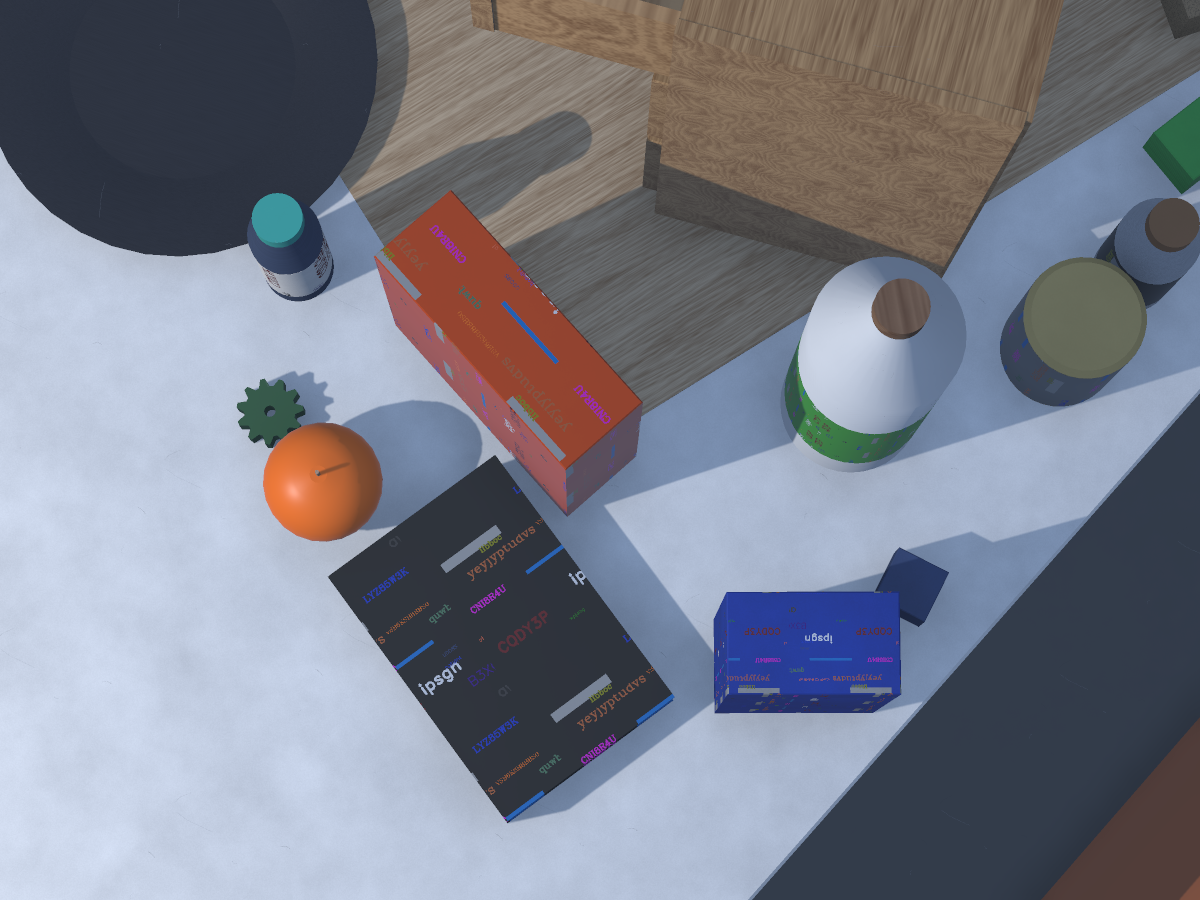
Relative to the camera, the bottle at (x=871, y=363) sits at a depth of 1.62 m.
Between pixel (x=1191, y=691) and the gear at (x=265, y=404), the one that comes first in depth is the gear at (x=265, y=404).
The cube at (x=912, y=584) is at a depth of 1.84 m.
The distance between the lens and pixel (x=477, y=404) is 1.82 m.
